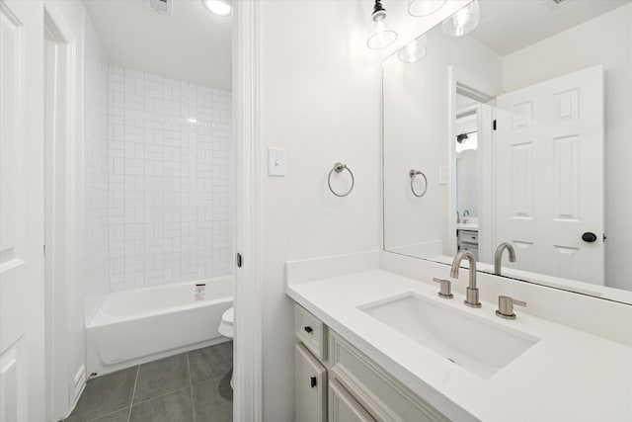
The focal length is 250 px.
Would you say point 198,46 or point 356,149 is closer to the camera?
point 356,149

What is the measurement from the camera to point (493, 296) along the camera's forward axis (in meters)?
0.89

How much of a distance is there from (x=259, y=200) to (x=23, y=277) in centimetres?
68

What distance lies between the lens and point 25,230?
26.0 inches

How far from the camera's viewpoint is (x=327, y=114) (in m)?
1.20

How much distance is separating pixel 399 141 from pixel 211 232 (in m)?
2.36

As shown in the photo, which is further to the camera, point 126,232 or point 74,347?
point 126,232

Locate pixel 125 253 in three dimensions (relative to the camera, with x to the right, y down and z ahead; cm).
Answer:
(-186, 42, 244)

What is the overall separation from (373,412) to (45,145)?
6.31ft

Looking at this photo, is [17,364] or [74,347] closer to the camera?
[17,364]

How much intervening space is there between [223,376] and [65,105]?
1.92 meters

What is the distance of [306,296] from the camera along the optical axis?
955 mm

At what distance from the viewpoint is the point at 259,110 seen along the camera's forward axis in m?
1.01

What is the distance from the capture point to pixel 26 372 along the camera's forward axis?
0.66m

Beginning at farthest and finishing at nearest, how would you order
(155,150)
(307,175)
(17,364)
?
(155,150) > (307,175) > (17,364)

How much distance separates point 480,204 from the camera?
102cm

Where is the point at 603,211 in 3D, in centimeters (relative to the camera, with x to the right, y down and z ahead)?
(83, 0, 72)

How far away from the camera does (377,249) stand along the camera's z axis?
137 cm

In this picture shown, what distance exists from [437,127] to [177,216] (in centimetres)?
260

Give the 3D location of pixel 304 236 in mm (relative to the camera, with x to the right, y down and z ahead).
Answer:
(-52, 118, 1144)

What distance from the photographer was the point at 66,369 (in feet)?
4.62

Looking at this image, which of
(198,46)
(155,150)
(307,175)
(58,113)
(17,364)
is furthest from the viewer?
(155,150)

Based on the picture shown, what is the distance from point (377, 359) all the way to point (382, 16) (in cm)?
140
